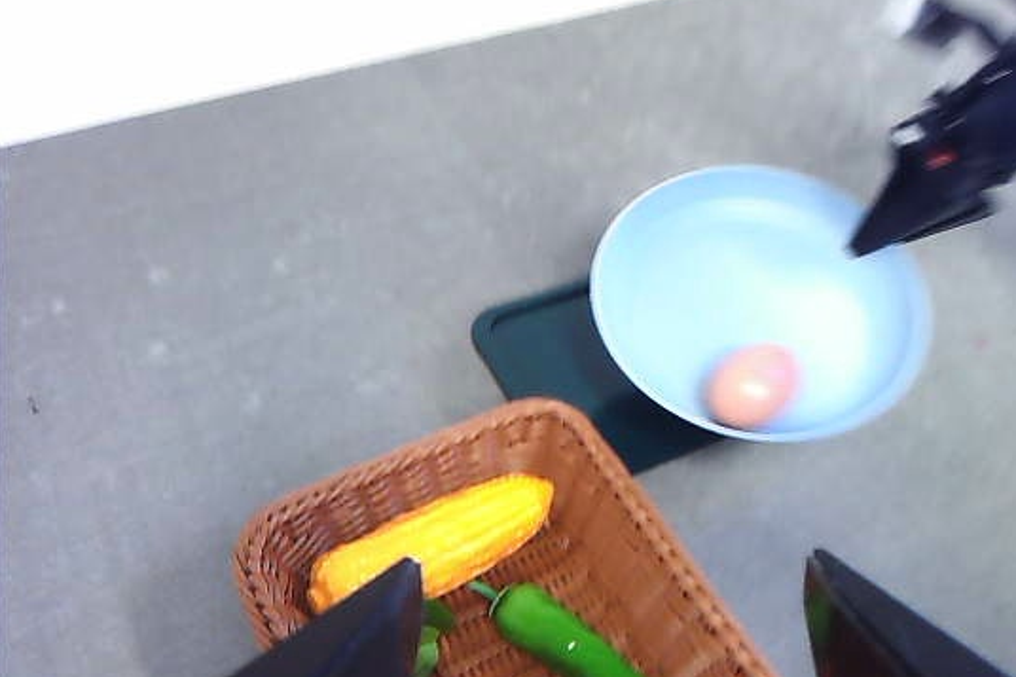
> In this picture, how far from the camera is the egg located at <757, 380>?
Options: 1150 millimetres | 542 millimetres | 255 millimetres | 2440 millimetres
542 millimetres
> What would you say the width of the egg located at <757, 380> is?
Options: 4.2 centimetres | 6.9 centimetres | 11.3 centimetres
6.9 centimetres
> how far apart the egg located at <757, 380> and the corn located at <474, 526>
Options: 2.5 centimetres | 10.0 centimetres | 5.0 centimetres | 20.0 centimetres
20.0 centimetres
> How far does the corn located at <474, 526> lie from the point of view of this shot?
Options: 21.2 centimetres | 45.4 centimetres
45.4 centimetres
